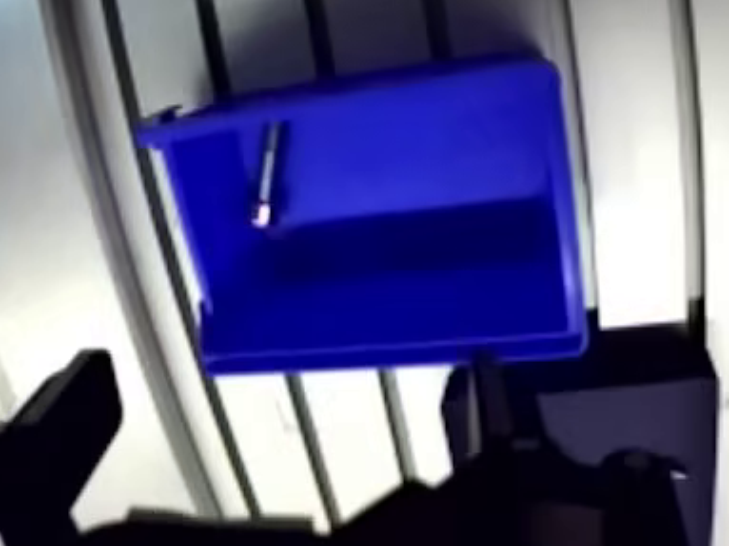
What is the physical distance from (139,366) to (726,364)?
0.971 ft

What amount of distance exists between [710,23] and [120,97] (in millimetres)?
267

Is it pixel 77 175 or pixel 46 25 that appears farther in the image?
pixel 77 175

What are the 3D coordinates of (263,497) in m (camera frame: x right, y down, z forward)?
(-0.060, 0.131, 0.411)

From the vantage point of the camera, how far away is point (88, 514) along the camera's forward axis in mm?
443

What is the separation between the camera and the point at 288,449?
392mm

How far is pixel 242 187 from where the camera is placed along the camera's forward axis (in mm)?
326

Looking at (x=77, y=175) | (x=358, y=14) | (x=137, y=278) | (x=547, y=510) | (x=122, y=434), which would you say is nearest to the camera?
(x=547, y=510)

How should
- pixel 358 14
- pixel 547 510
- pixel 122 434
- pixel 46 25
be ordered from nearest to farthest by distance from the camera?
pixel 547 510 → pixel 358 14 → pixel 46 25 → pixel 122 434

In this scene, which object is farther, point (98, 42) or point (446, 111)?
point (98, 42)

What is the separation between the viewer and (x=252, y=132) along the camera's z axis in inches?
12.54

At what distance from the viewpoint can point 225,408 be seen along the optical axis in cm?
39.0

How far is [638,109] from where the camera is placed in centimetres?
27.8

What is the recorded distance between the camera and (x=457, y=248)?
0.312 m

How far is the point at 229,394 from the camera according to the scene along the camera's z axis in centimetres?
38.5

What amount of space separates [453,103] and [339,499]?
22.7cm

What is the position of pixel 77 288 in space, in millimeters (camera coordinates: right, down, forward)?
(-154, 8, 370)

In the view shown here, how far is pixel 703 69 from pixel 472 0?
98 mm

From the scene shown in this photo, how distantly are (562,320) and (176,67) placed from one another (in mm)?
203

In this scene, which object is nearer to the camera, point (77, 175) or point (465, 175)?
point (465, 175)

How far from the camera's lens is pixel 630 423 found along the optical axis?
12.81 inches

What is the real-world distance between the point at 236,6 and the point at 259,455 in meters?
0.238

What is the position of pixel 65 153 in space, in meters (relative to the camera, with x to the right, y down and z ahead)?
(-0.150, -0.060, 0.340)
